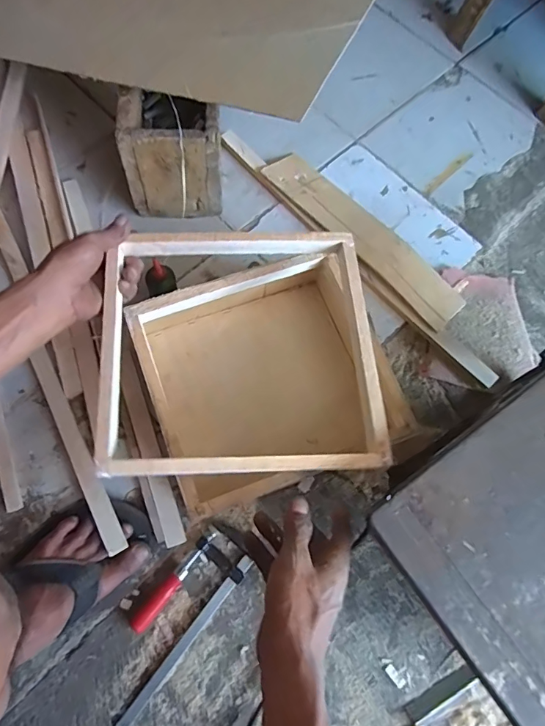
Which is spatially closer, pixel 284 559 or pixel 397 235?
pixel 284 559

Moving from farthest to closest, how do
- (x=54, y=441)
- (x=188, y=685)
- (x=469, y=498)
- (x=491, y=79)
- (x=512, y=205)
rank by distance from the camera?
(x=491, y=79)
(x=512, y=205)
(x=54, y=441)
(x=188, y=685)
(x=469, y=498)

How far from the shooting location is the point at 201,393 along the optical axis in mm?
621

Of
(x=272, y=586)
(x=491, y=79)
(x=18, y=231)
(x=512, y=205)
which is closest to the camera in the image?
(x=272, y=586)

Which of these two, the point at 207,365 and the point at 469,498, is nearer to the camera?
the point at 469,498

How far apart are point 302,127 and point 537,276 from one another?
1.550 feet

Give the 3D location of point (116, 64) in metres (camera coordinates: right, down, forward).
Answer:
(-0.218, -0.413, 0.599)

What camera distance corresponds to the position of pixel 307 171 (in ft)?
2.515

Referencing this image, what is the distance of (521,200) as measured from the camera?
813 mm

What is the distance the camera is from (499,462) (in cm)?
41.6

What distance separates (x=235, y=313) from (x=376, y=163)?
391mm

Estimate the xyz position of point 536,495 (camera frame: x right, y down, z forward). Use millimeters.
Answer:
(228, 115, 410)

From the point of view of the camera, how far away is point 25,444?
586 millimetres

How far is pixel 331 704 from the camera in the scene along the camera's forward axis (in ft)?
1.789

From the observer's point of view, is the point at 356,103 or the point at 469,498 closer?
the point at 469,498

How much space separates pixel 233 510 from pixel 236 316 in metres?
0.273

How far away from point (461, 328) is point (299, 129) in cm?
43.8

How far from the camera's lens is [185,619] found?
0.557m

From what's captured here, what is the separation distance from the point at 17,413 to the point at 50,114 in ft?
1.779

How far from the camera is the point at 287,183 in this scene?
29.20 inches

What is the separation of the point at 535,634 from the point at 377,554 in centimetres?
24.3

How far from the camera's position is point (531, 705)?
35.5 cm

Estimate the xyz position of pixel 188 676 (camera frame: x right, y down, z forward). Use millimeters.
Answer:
(-104, 380, 538)
